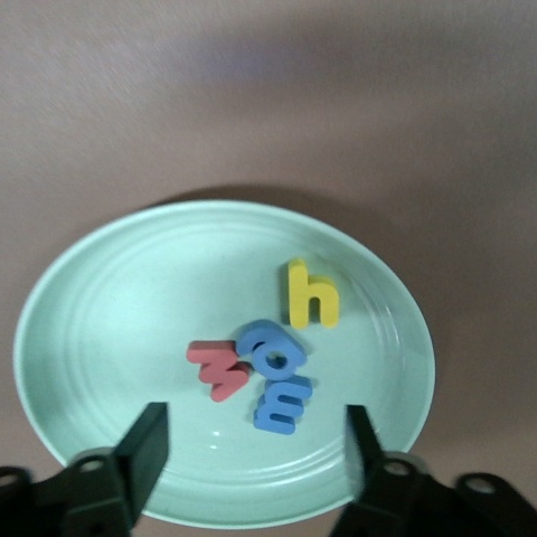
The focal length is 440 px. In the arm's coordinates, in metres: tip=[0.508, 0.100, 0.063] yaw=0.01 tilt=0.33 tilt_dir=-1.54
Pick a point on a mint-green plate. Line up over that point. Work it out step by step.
Mint-green plate: at (175, 274)
Where the gripper would land: (262, 351)
Gap right in the image ≈ -0.040 m
Gap up in the image ≈ 0.040 m
Image right, in the arm's axes = (cos(yaw), sin(yaw)) = (cos(0.01), sin(0.01)) = (1.000, 0.010)
Image up, in the arm's axes = (-sin(yaw), cos(yaw)) = (-0.010, 1.000)
Move = gap right × image right + gap up × image up = -0.040 × (1.000, 0.010) + 0.040 × (-0.010, 1.000) = (-0.040, 0.040) m
New position = tip + move = (0.508, 0.100) + (-0.040, 0.040) = (0.468, 0.140) m
Distance to move = √((-0.040)² + 0.040²) = 0.057 m
Lined up before the move (within 0.02 m)? 0.057 ≥ 0.02, so no
